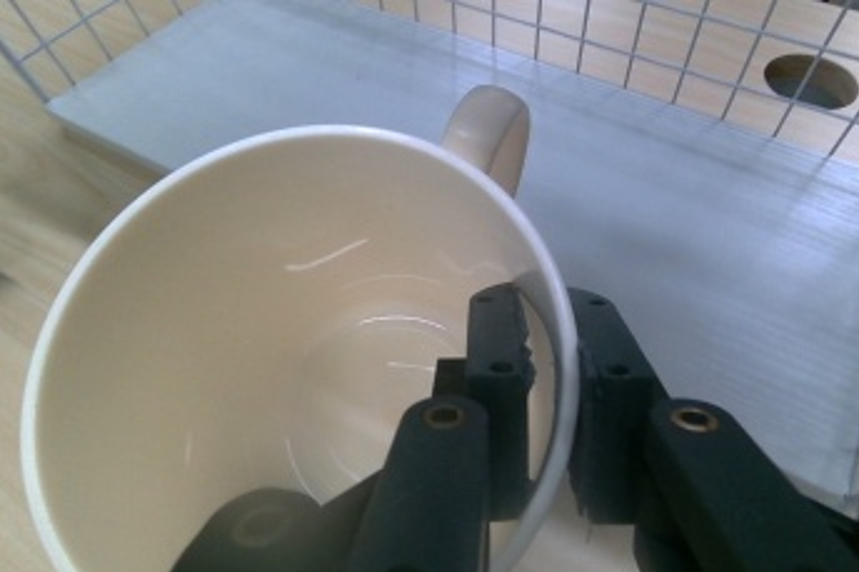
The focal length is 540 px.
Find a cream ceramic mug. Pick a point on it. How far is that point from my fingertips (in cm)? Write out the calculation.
Where the fingertips would meet: at (531, 330), depth ≈ 11.2 cm
Cream ceramic mug: at (255, 320), depth ≈ 16.0 cm
Forward = object depth − fingertip depth = 16.0 − 11.2 = 4.8 cm
Right of the fingertips ≈ -7.8 cm
Down from the fingertips ≈ 0.0 cm
Straight-line distance = √(forward² + right² + down²) = √(4.8² + (-7.8)² + 0.0²) = 9.2 cm
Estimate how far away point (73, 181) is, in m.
0.270
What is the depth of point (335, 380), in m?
0.179
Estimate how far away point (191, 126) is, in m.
0.268
